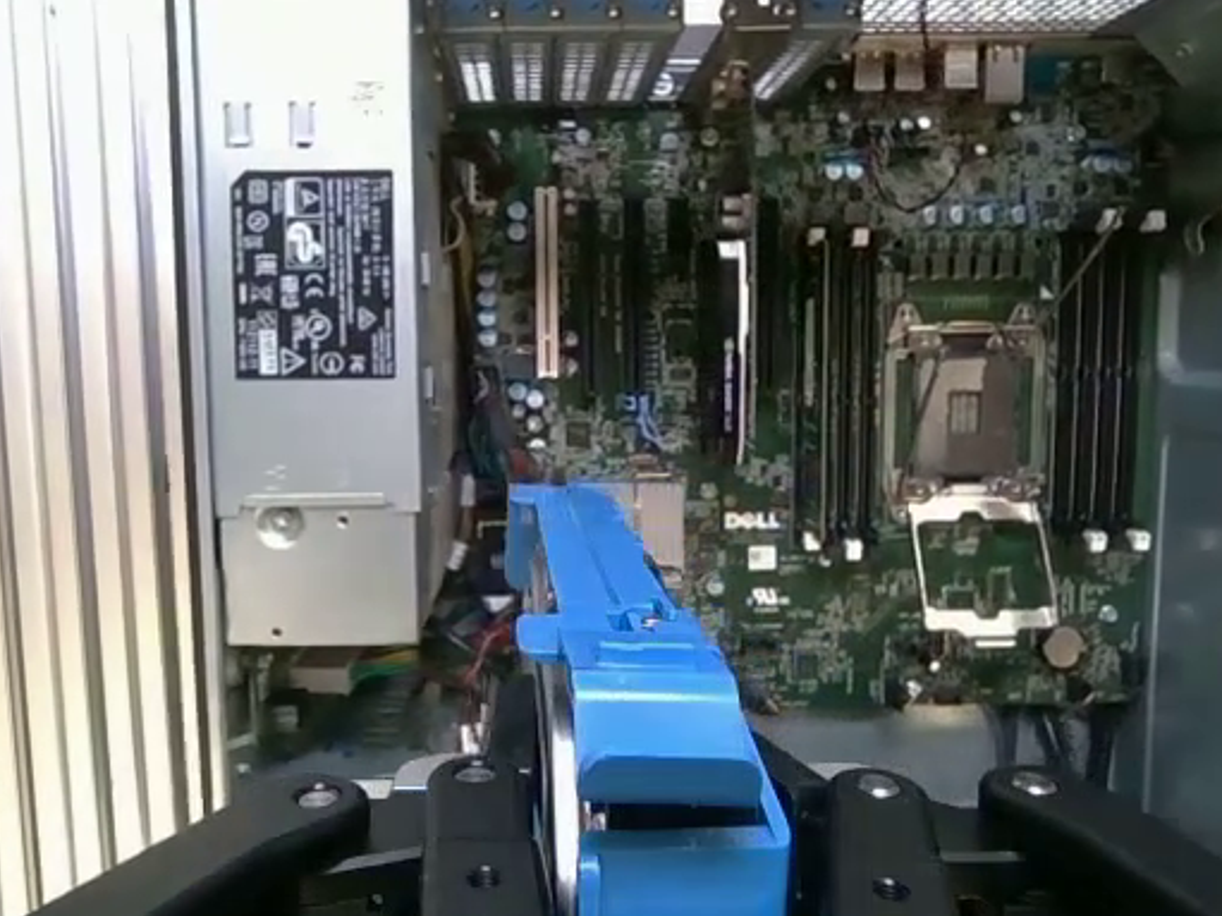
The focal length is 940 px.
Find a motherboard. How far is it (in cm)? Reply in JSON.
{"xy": [833, 326], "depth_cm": 43.2}
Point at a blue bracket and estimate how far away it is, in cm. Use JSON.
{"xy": [697, 883], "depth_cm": 9.4}
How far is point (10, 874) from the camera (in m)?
0.484
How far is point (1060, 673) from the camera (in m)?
0.453
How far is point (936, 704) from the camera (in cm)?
45.4
